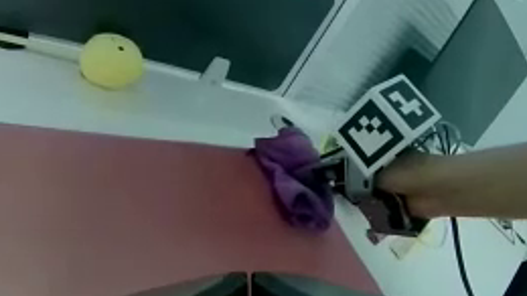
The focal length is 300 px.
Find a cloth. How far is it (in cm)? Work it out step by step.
Pixel: (296, 179)
Edge pixels: (276, 134), (321, 230)
Span in the image = √((321 - 276)² + (230 - 134)²) = 106 px
Actual span ≈ 14.6 cm
Depth = focal length · actual span / span in the image = 300 · 14.6 / 106 = 41.3 cm
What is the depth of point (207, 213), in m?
0.324
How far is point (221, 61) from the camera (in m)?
0.547
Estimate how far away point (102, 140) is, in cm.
32.7
